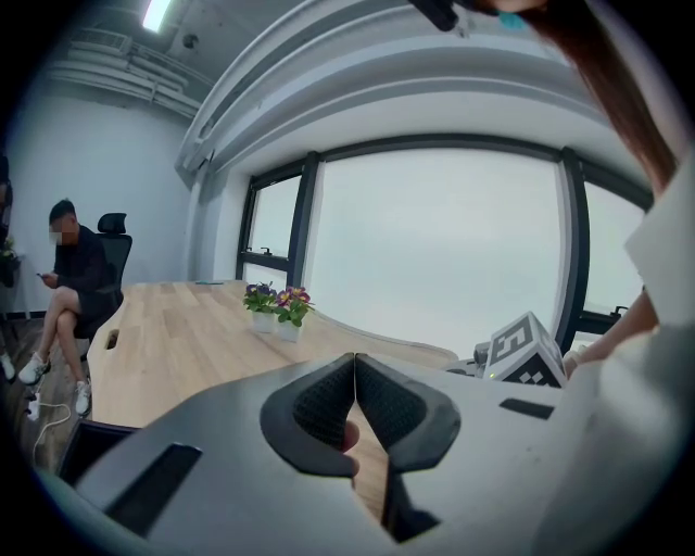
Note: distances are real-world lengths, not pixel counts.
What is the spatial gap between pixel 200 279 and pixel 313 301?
1609mm

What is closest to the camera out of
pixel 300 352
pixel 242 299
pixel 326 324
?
pixel 300 352

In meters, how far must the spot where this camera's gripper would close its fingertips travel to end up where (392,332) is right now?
0.89

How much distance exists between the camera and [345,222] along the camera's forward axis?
1051 mm

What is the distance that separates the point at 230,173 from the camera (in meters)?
1.27

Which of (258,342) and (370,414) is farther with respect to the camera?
(258,342)

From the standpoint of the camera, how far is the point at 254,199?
1.51 meters

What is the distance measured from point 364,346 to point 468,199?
878mm

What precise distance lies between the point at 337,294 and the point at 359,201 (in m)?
0.63

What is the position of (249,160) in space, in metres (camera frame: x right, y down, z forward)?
(-0.897, -1.027, 1.136)

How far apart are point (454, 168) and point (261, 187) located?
1672 millimetres

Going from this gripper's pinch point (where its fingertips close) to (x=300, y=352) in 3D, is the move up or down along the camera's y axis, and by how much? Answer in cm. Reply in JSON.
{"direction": "down", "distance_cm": 14.2}

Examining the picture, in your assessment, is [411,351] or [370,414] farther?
[411,351]

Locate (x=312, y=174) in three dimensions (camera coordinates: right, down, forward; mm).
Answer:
(-284, -751, 1082)

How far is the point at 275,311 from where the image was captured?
0.40m

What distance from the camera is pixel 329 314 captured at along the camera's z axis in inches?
44.52

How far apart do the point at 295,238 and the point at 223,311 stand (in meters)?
0.72

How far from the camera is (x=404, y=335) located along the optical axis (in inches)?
34.93

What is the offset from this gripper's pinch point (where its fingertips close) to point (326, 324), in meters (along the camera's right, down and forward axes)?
(-0.098, 0.126, 0.481)

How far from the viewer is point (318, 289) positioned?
3.840 feet

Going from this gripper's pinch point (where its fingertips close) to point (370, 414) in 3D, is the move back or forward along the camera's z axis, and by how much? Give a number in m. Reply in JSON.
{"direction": "back", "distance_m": 0.033}

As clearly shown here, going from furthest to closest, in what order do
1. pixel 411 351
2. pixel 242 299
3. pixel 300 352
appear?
1. pixel 242 299
2. pixel 411 351
3. pixel 300 352

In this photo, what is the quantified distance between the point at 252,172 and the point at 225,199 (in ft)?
1.29

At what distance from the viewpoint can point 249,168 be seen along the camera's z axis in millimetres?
1299

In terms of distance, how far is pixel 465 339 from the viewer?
729 mm

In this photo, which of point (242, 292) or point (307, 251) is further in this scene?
point (307, 251)

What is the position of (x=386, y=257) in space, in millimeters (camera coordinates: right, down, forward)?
(205, -104, 933)
